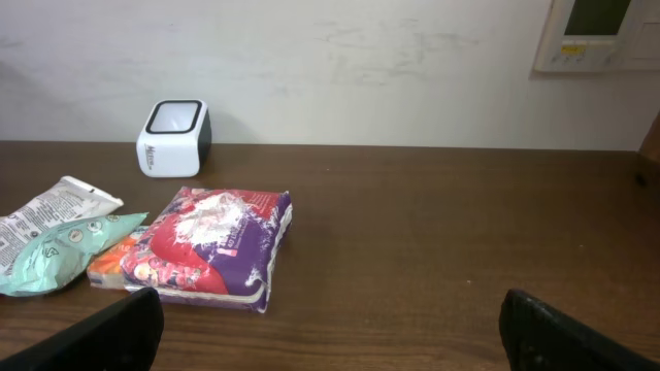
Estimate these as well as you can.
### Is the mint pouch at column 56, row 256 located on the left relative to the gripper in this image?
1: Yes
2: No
1

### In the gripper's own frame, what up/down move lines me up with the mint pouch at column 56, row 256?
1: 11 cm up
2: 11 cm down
2

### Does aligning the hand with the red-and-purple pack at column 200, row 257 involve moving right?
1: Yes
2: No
2

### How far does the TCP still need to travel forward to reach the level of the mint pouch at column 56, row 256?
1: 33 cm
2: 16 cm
2

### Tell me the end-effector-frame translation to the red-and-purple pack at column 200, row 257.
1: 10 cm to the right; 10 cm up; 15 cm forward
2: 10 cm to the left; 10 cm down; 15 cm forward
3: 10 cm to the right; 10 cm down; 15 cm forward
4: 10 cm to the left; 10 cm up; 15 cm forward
2

